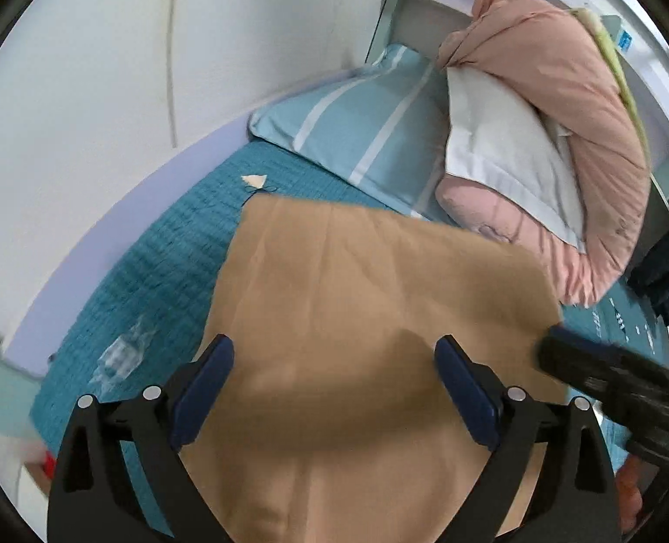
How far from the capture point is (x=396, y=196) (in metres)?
0.398

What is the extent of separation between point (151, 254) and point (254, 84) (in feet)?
0.965

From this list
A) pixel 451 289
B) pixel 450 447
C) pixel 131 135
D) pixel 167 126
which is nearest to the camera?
pixel 450 447

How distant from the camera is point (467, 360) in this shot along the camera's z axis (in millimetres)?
88

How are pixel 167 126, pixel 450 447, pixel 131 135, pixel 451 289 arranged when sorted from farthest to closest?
pixel 167 126, pixel 131 135, pixel 451 289, pixel 450 447

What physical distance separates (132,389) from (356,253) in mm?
239

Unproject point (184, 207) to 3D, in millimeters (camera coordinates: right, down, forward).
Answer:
(-187, -78, 289)

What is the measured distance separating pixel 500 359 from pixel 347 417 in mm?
83

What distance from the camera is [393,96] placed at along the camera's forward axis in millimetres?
441

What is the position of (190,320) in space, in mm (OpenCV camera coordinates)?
(-143, 49, 235)

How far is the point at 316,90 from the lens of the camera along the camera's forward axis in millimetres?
407

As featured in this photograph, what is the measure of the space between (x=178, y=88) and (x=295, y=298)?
28.7 cm

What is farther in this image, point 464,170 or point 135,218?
point 464,170

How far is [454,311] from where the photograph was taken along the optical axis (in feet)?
0.408

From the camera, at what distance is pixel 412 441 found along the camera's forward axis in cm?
9.0

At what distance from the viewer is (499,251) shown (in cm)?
14.9

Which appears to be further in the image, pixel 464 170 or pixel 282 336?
pixel 464 170

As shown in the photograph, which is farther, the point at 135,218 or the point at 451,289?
the point at 135,218

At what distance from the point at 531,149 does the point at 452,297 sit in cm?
33.4

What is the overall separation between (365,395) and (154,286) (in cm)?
24.6

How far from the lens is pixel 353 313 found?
0.114 m

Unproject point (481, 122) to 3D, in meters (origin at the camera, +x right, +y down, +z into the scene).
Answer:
(0.200, -0.200, 0.281)

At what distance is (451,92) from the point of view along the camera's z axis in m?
0.324
